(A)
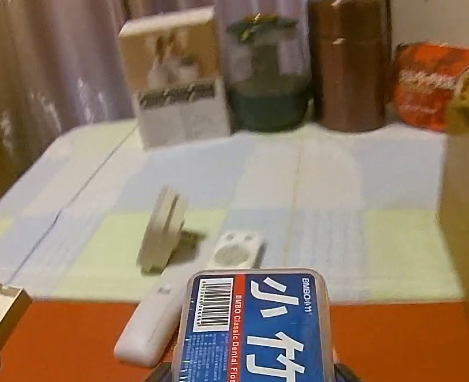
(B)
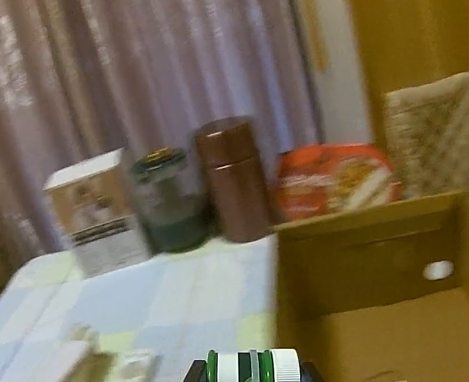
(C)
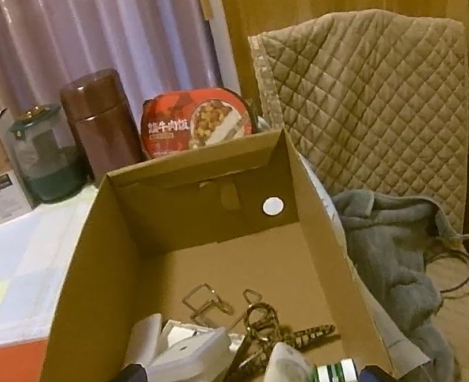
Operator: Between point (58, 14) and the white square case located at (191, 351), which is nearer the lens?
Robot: white square case located at (191, 351)
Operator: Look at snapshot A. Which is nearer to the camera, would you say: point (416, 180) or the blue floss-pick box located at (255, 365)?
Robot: blue floss-pick box located at (255, 365)
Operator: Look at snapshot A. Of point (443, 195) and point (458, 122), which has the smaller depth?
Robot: point (458, 122)
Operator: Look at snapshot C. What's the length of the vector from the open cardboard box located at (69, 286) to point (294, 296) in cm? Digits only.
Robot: 22.7
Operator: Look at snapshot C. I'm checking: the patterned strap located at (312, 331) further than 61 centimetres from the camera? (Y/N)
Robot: N
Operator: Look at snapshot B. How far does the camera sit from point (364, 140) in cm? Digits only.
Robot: 82.2
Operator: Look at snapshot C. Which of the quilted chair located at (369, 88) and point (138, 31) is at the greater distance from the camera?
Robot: point (138, 31)
